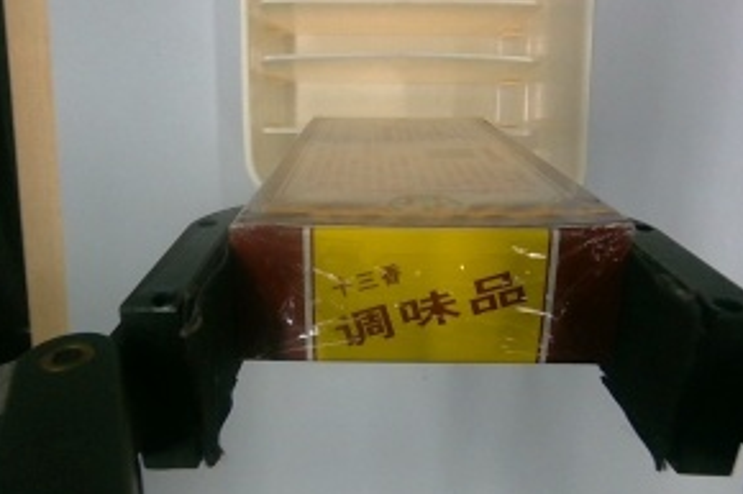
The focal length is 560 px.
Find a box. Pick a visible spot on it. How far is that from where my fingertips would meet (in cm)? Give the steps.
Where the fingertips would meet: pixel (404, 254), depth ~ 11.2 cm
Box: pixel (426, 252), depth ~ 8.1 cm
Forward = object depth - fingertip depth = 8.1 - 11.2 = -3.1 cm
Right of the fingertips ~ 0.1 cm
Down from the fingertips ~ -0.2 cm
Distance = sqrt(forward**2 + right**2 + down**2) = sqrt((-3.1)**2 + 0.1**2 + (-0.2)**2) = 3.1 cm
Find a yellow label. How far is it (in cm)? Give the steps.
Position in the image: (426, 293)
Opposite edges: (313, 295), (544, 295)
Span in pixels = 544 - 313 = 231 px
True span ~ 3.5 cm
Depth = focal length * true span / span in pixels = 560 * 3.5 / 231 = 8.5 cm
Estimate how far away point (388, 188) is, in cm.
11.0
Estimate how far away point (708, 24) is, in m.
0.302
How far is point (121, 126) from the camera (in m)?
0.311
